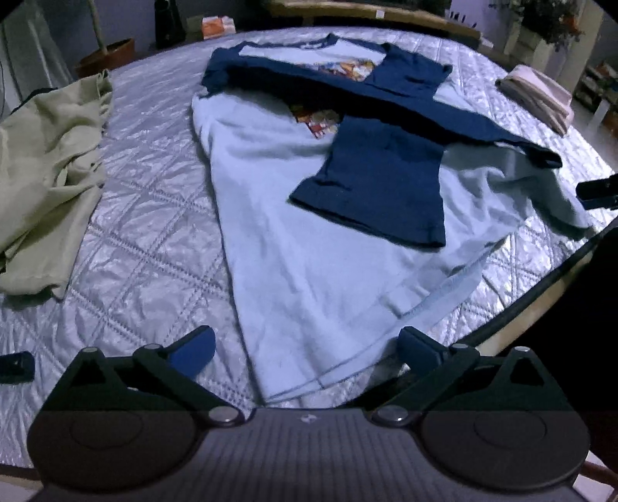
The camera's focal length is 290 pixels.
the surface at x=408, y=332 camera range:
12.7 centimeters
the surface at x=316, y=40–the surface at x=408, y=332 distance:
54.6 centimeters
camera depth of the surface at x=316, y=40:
43.0 centimeters
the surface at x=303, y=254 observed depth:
17.9 centimeters
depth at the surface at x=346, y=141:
22.8 centimeters
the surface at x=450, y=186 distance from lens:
22.3 centimeters
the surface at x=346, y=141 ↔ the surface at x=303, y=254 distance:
11.5 centimeters
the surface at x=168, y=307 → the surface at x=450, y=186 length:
23.7 centimeters
